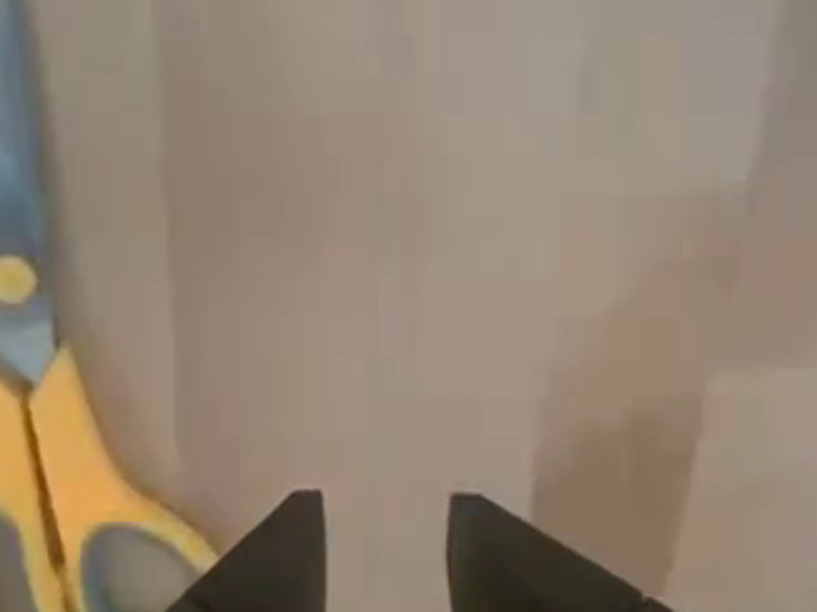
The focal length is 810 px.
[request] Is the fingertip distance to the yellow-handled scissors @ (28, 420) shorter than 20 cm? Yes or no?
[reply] Yes
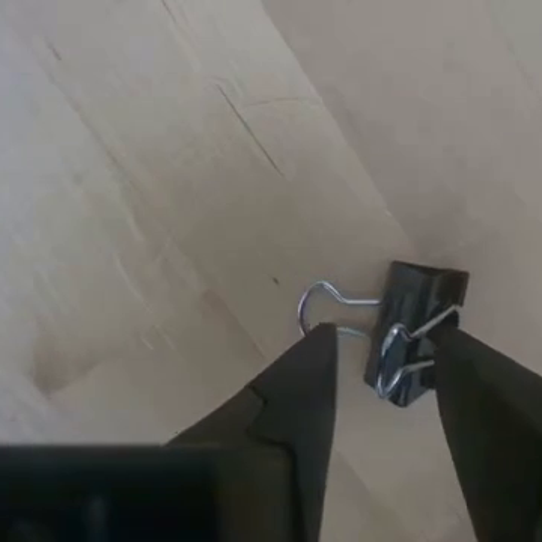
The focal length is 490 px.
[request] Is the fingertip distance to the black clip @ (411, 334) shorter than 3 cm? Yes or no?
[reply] Yes
